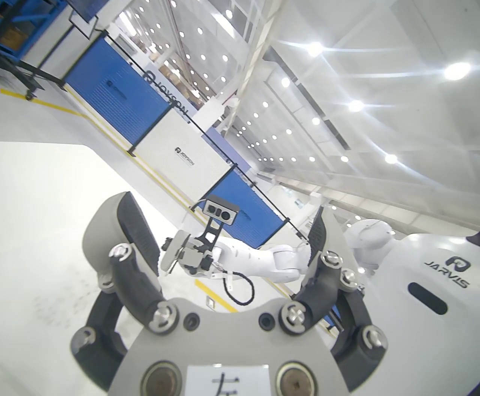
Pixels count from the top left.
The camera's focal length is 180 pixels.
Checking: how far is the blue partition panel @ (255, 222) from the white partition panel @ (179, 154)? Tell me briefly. Around 183.3cm, point to point.
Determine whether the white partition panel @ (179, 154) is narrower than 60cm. No.
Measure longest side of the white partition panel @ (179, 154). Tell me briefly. Around 135.9cm, longest side.
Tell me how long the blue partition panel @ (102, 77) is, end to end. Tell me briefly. My estimate is 144.5cm.
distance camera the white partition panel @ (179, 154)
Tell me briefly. About 305.7cm from the camera.
